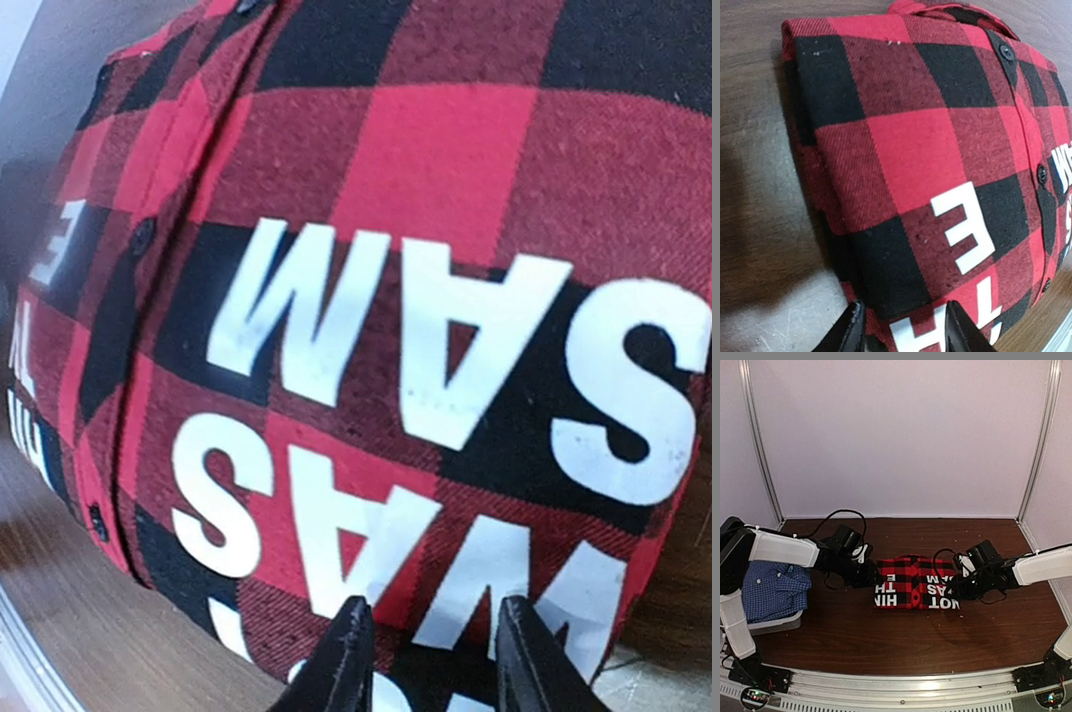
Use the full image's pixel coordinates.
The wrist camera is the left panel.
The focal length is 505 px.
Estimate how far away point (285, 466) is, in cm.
10.1
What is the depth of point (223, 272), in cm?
11.0
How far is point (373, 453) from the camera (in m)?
0.094
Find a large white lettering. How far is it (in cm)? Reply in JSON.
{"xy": [435, 386], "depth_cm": 9.0}
